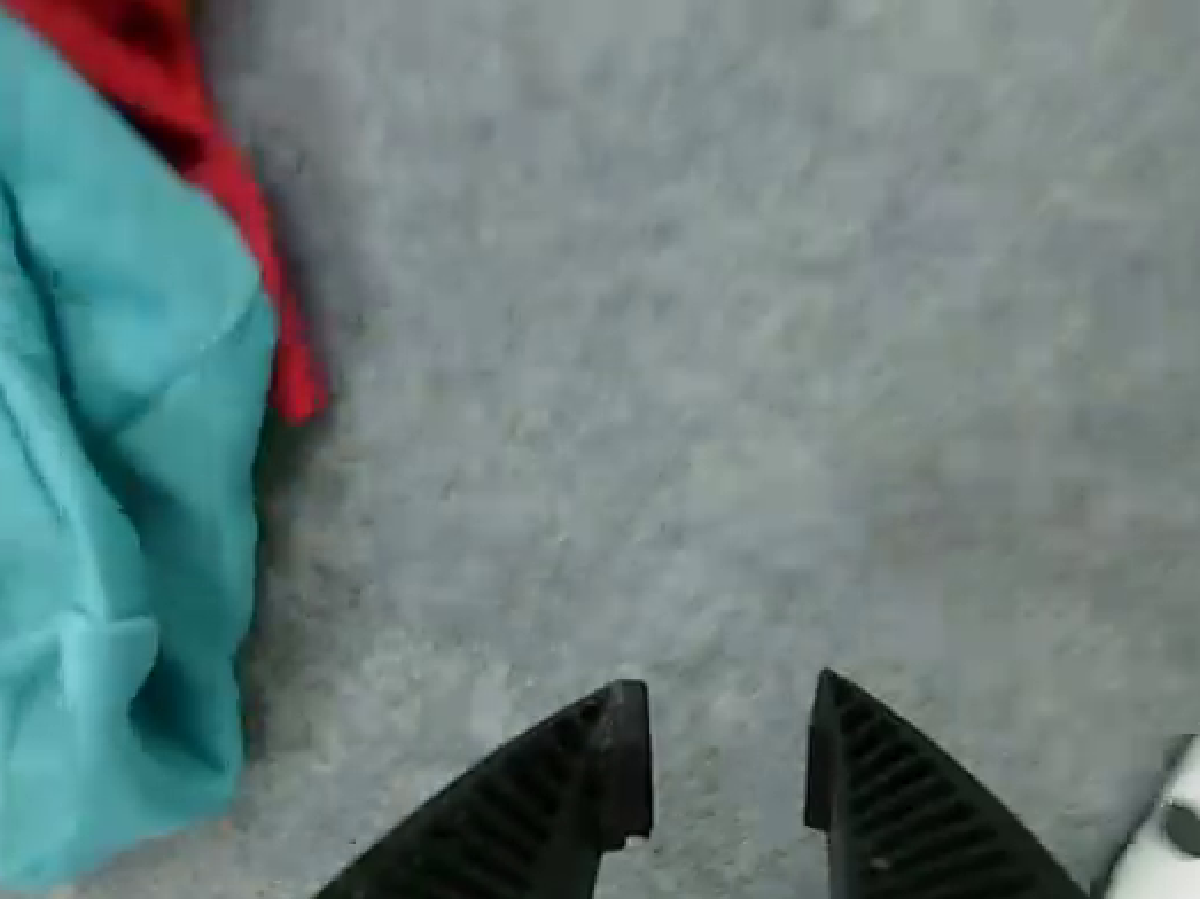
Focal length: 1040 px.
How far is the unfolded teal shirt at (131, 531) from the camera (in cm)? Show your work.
True size ≈ 10.7 cm
Endpoints: (131, 129), (131, 842)
Apparent size = 842 - 129 = 713 px
Distance = focal length × true size / apparent size = 1040 × 10.7 / 713 = 15.6 cm
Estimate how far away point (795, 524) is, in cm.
18.4
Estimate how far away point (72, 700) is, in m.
0.153
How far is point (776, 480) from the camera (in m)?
0.182
